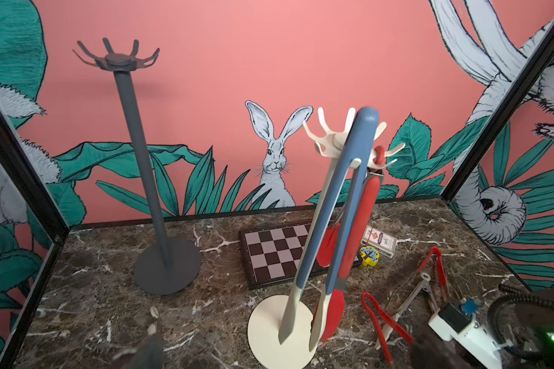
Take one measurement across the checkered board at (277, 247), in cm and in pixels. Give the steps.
Actual size ≈ 13.8 cm
Edge pixels: (274, 227), (283, 282)
Size in pixels = √((283 - 274)² + (282 - 227)²) = 56 px
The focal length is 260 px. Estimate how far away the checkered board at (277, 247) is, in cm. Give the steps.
Distance from the camera = focal length · actual size / size in pixels = 260 · 13.8 / 56 = 64.1 cm
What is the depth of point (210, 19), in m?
0.463
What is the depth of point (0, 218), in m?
0.475
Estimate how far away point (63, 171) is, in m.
0.557
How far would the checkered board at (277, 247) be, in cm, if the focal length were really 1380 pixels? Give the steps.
Distance from the camera = focal length · actual size / size in pixels = 1380 · 13.8 / 56 = 340.1 cm
